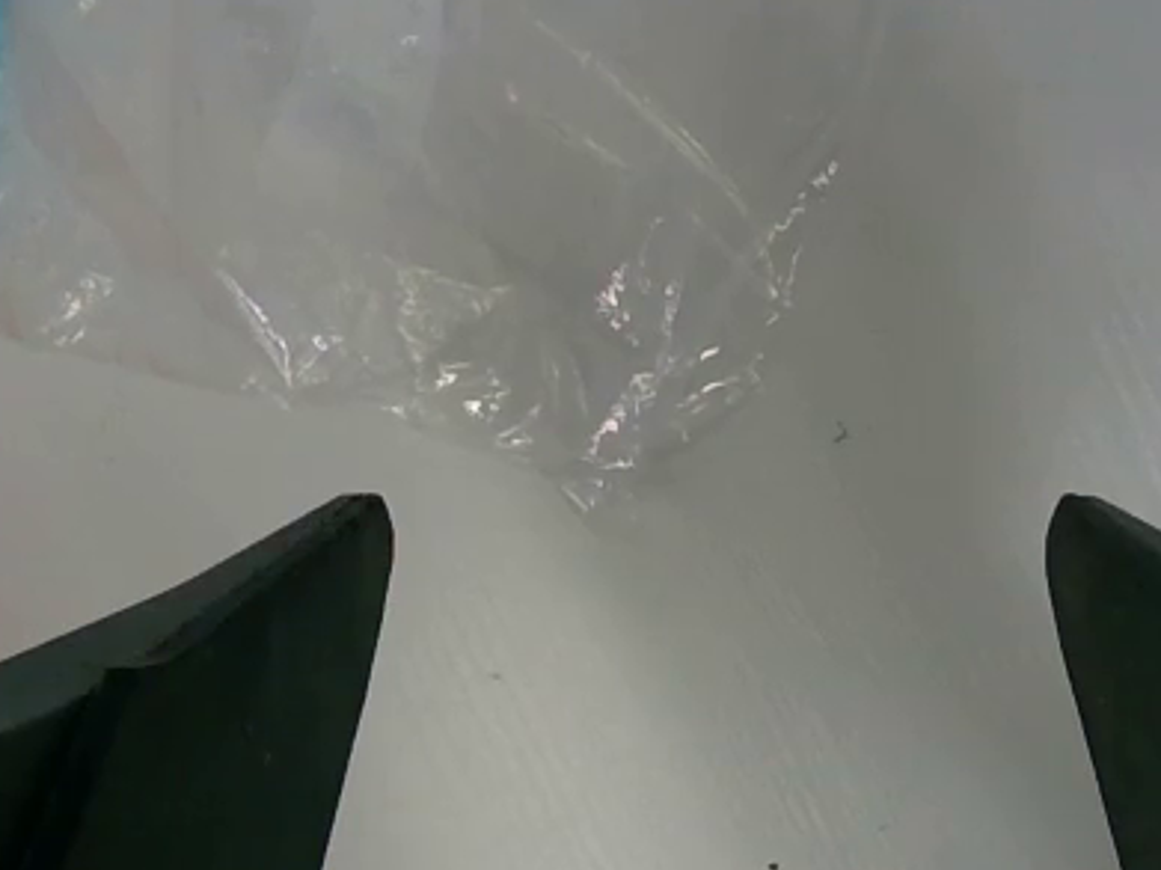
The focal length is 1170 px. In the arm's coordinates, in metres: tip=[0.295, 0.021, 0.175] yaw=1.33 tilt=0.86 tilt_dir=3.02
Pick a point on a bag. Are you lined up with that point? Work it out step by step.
Bag: pixel (396, 13)
Spot straight below the gripper: (806, 436)
Gap right in the picture: about -0.111 m
Gap up in the picture: about 0.117 m
Picture right, in the arm's axes = (cos(yaw), sin(yaw)) = (cos(1.33), sin(1.33)) = (0.238, 0.971)
Picture up, in the arm's axes = (-sin(yaw), cos(yaw)) = (-0.971, 0.238)
Move = gap right * picture right + gap up * picture up = -0.111 * (0.238, 0.971) + 0.117 * (-0.971, 0.238) = (-0.140, -0.080) m
Target = tip + move = (0.295, 0.021) + (-0.140, -0.080) = (0.155, -0.059) m
Distance to move = sqrt((-0.140)^2 + (-0.080)^2) = 0.161 m
Lined up (within 0.02 m)? 0.161 >= 0.02, so no
